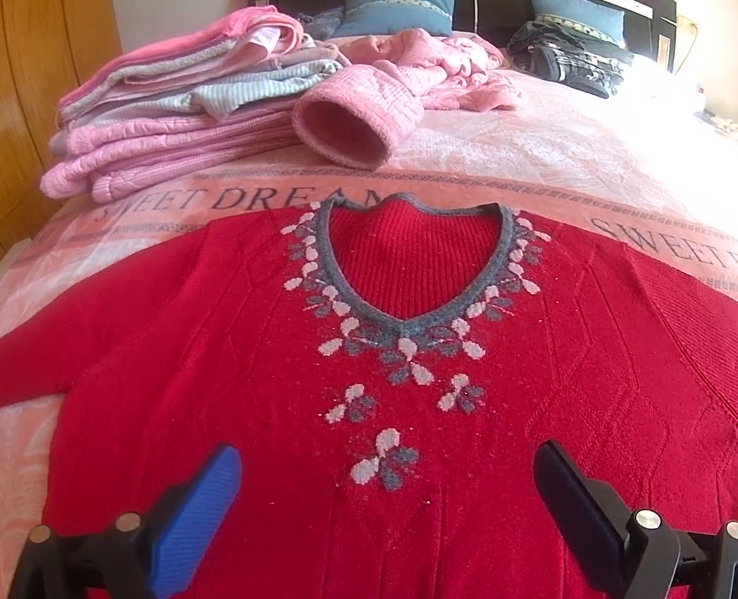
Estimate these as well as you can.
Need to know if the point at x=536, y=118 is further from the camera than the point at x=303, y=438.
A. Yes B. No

A. Yes

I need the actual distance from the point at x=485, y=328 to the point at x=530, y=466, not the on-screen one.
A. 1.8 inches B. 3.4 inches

B. 3.4 inches

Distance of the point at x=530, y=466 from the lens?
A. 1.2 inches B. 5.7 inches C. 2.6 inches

B. 5.7 inches

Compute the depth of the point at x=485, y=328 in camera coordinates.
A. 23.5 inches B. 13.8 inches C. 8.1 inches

C. 8.1 inches

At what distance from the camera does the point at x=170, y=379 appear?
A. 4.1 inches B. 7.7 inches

B. 7.7 inches

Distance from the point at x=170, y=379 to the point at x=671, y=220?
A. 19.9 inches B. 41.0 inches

A. 19.9 inches

